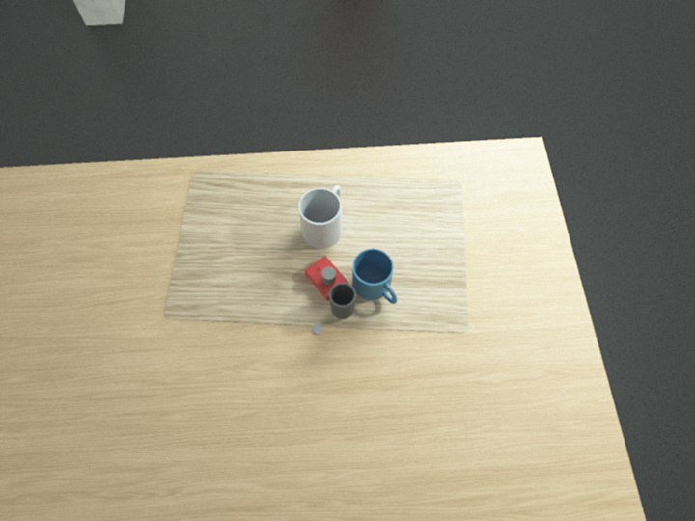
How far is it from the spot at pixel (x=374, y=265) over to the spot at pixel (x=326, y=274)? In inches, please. 4.5 inches.
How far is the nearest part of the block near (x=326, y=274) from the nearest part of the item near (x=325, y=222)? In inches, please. 1.1 inches.
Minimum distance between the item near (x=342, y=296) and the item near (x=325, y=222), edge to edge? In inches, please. 4.6 inches.
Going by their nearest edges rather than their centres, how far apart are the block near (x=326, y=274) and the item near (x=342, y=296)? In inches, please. 0.3 inches.
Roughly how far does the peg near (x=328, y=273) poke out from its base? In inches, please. 1.0 inches.
